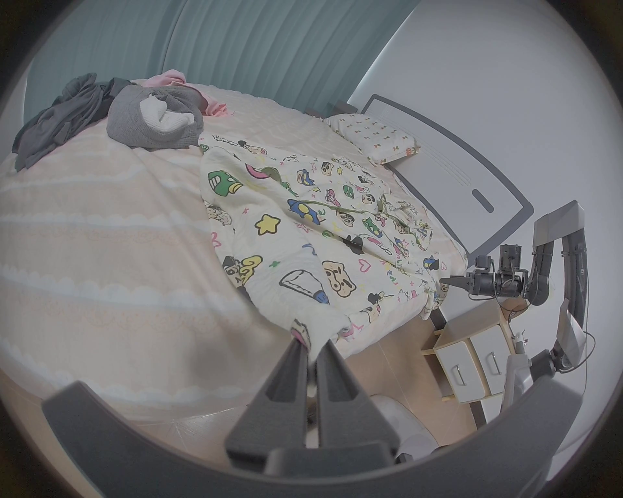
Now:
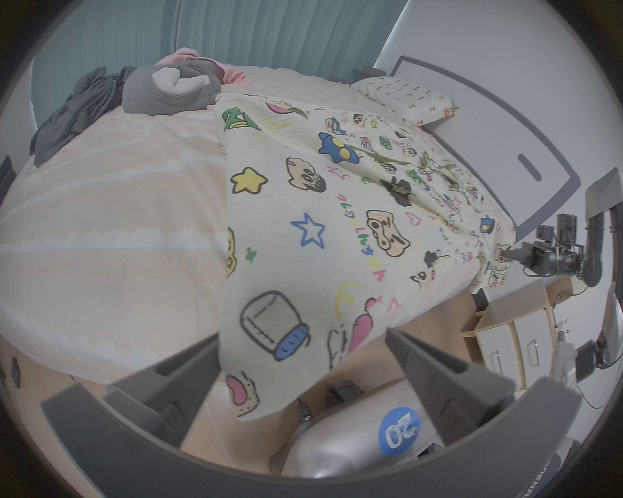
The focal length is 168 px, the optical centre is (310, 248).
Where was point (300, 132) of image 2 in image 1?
[273, 196]
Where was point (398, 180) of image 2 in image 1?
[353, 238]
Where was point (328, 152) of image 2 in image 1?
[295, 213]
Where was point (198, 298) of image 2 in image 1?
[199, 347]
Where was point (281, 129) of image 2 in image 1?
[258, 191]
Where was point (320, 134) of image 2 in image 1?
[290, 201]
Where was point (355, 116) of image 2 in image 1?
[324, 164]
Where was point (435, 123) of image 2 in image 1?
[397, 161]
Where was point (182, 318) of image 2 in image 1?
[188, 362]
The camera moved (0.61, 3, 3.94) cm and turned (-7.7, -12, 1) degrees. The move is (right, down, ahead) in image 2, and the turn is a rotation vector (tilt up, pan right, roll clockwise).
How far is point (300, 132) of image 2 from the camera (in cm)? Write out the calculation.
In image 1: (273, 196)
Lens distortion: too large to triangulate
Depth by eye ≈ 15.4 cm
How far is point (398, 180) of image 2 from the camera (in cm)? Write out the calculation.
In image 1: (353, 238)
Lens distortion: too large to triangulate
Depth by eye ≈ 16.8 cm
